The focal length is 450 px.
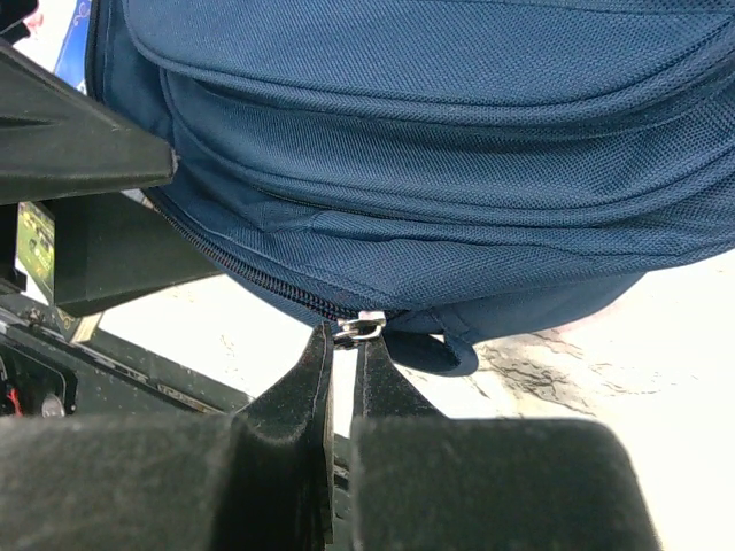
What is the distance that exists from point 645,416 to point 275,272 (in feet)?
0.52

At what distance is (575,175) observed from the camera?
0.374 ft

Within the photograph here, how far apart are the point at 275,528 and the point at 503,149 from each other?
0.10m

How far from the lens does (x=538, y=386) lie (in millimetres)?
199

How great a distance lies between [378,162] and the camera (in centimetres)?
12.9

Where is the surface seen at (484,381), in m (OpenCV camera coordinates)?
(0.053, 0.048, 0.210)

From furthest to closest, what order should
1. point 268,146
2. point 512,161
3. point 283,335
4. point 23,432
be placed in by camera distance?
point 283,335
point 268,146
point 512,161
point 23,432

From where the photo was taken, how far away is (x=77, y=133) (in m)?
0.14

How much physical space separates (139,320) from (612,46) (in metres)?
0.32

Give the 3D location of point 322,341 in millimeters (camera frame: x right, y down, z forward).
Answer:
(-14, 18, 127)

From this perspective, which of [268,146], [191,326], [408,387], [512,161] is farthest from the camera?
[191,326]

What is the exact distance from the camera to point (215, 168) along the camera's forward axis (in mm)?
158

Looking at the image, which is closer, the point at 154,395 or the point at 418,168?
the point at 418,168

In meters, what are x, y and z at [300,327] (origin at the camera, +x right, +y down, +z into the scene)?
(-0.040, 0.028, 0.255)

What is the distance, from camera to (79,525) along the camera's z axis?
0.096 ft

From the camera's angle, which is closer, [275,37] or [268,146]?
[275,37]

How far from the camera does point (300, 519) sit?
6.1 cm

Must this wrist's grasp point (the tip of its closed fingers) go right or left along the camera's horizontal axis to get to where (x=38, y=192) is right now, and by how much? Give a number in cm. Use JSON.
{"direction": "left", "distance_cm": 9.1}

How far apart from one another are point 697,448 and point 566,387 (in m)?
0.05

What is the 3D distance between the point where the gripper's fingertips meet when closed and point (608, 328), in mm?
110

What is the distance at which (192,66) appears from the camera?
0.13 m

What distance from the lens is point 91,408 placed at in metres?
0.35

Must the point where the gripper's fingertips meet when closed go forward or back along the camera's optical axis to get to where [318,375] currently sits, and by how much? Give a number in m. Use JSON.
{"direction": "back", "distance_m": 0.049}

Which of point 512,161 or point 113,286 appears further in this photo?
point 113,286

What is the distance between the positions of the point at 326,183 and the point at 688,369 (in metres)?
0.16

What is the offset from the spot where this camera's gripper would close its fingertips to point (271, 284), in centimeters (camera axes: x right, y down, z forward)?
(-2.8, -1.8, 0.3)
